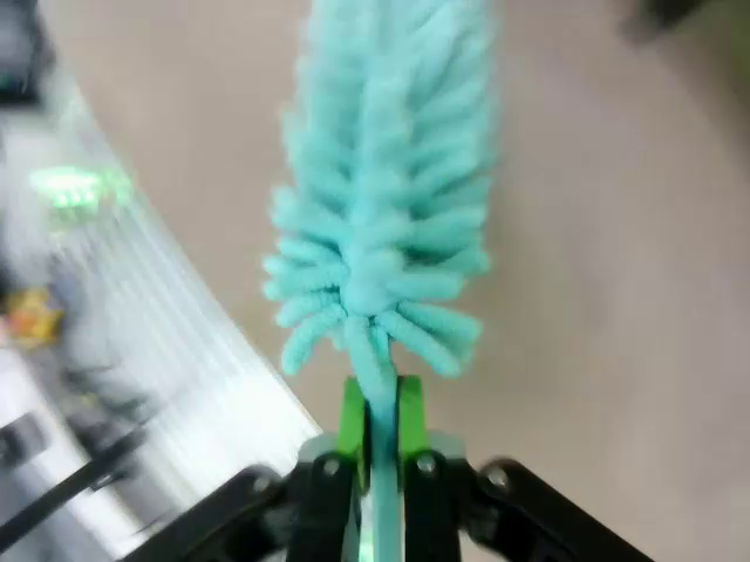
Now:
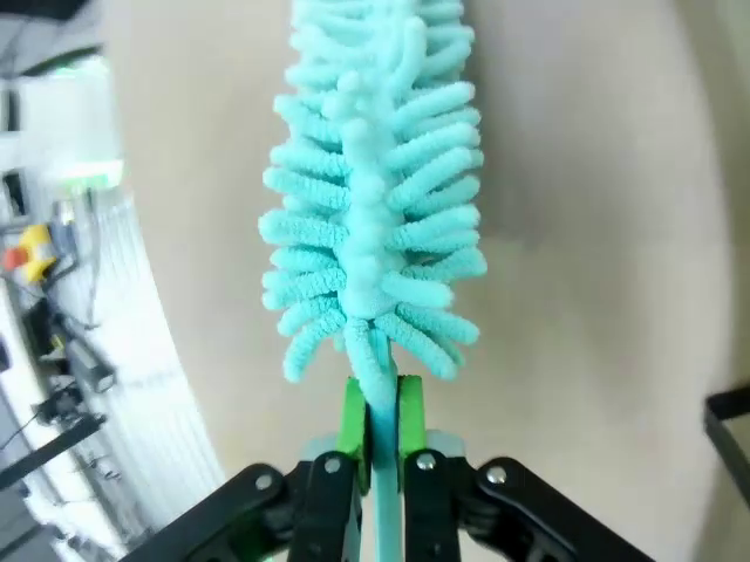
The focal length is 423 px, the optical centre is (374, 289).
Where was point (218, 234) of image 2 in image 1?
[202, 110]
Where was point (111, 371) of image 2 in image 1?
[145, 399]
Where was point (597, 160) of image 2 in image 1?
out of view
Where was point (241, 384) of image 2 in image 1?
[259, 234]
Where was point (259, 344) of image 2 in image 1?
[262, 179]
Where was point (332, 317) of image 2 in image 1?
moved
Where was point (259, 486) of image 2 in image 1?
on the gripper
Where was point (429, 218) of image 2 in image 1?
moved
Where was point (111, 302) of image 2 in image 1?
[129, 322]
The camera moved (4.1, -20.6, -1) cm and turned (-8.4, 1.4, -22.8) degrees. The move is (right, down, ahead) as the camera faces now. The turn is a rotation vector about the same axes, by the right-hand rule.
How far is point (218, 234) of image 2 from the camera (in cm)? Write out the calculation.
In image 1: (202, 110)
Lens distortion: too large to triangulate
Depth by eye ≈ 30.2 cm
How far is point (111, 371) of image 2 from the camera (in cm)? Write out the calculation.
In image 1: (145, 399)
Lens distortion: too large to triangulate
Depth by eye ≈ 61.5 cm
